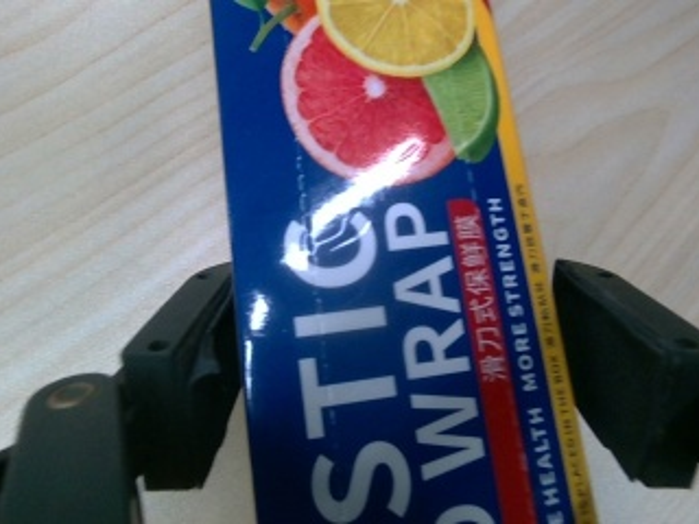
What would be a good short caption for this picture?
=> Cling wrap box between gripper fingers
Tell me the distance from the viewpoint to the box located at column 405, row 219. Tell me briefly.
=> Close to 7.7 cm.
Tell me the distance from the camera to pixel column 153, row 164. Answer in a sentence.
=> The camera is 12.6 cm from pixel column 153, row 164.
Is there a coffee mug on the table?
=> No, there is no mug in view.
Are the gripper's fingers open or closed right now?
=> Open, on either side of the box
